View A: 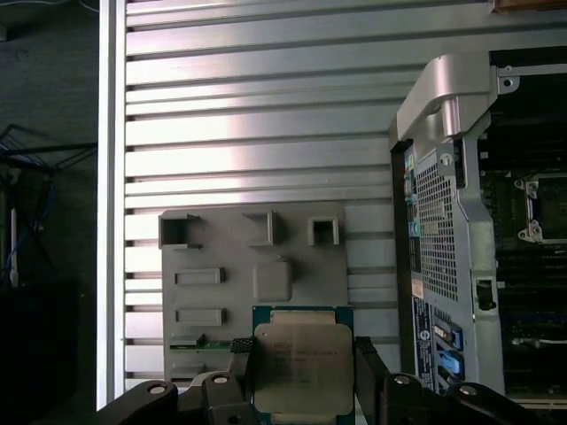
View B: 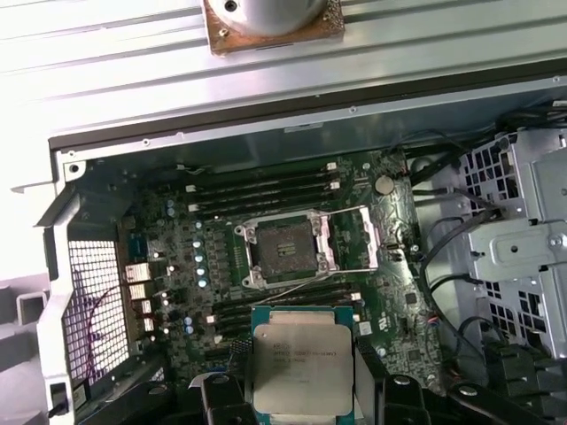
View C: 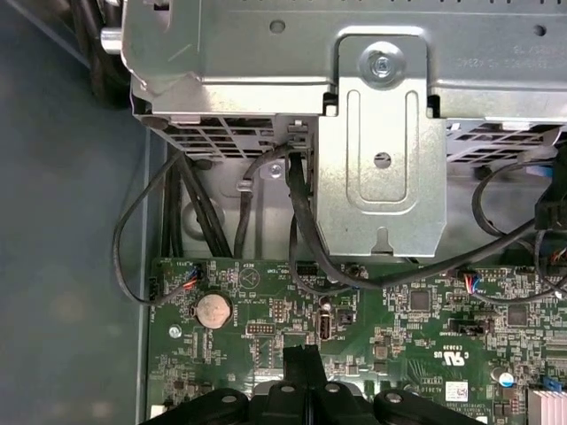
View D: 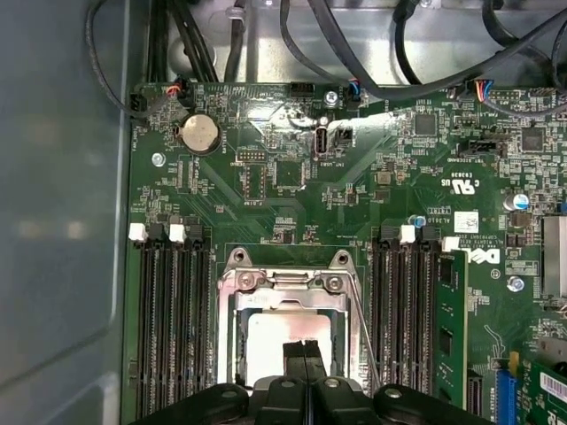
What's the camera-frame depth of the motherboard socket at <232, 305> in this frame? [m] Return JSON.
{"result_m": 0.187}

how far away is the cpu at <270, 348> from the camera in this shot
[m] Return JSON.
{"result_m": 0.180}

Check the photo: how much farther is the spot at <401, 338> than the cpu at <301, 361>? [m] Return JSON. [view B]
{"result_m": 0.215}

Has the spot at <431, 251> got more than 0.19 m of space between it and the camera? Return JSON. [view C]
{"result": false}

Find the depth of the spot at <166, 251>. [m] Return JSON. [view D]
{"result_m": 0.186}

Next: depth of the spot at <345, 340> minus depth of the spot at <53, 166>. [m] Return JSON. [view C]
{"result_m": 0.078}

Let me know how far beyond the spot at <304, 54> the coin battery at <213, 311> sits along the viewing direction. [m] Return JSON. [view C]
{"result_m": 0.071}

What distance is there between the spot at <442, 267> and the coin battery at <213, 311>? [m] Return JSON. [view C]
{"result_m": 0.134}

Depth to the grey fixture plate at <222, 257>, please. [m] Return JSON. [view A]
{"result_m": 0.415}

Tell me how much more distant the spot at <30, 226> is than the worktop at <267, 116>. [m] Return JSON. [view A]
{"result_m": 0.767}

